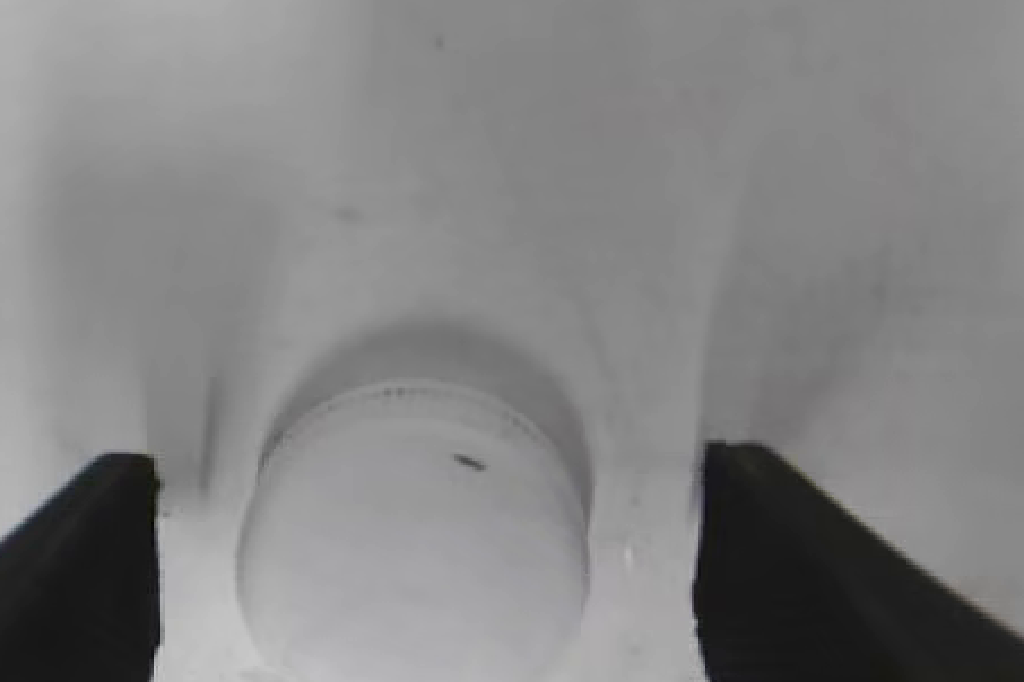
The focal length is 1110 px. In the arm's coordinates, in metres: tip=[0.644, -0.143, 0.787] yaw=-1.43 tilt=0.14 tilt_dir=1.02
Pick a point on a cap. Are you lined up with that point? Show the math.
Cap: at (417, 552)
Where the gripper would land: (431, 525)
Offset right in the image ≈ -0.002 m
Offset up in the image ≈ -0.004 m
Image right, in the arm's axes = (cos(yaw), sin(yaw)) = (cos(-1.43), sin(-1.43)) = (0.140, -0.990)
Image up, in the arm's axes = (-sin(yaw), cos(yaw)) = (0.990, 0.140)
Move = offset right × image right + offset up × image up = -0.002 × (0.140, -0.990) + (-0.004) × (0.990, 0.140) = (-0.004, 0.001) m
Target = tip + move = (0.644, -0.143) + (-0.004, 0.001) = (0.640, -0.142) m
Distance to move = √((-0.004)² + 0.001²) = 0.004 m
Lined up (within 0.02 m)? 0.004 < 0.02, so yes
